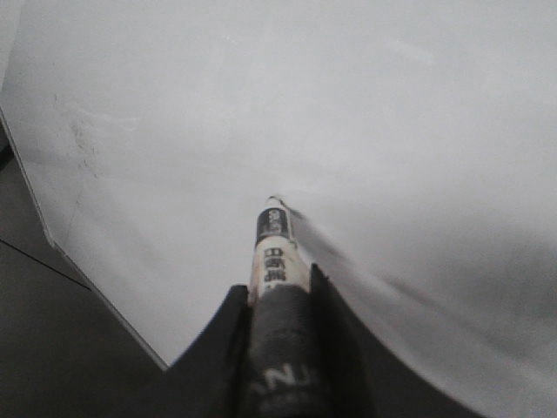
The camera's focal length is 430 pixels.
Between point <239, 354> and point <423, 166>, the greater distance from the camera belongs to point <423, 166>.
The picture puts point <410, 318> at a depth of 175 mm.
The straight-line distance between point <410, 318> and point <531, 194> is 75 mm.
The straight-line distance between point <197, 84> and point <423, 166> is 132 mm.
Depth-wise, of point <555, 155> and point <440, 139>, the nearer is point <555, 155>.
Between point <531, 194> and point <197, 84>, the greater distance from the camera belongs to point <197, 84>.
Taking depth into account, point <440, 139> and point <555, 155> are 32 mm apart.
